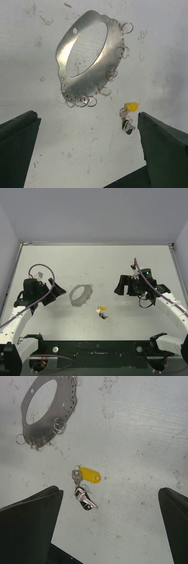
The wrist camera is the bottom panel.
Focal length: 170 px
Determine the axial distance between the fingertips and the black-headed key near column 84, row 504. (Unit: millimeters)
77mm

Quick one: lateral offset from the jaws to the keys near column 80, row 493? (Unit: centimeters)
left 5.8cm

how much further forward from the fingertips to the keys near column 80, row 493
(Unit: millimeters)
93mm

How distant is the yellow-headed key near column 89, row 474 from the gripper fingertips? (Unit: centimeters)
17.0cm

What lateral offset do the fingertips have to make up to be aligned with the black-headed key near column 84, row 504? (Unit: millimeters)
left 51mm

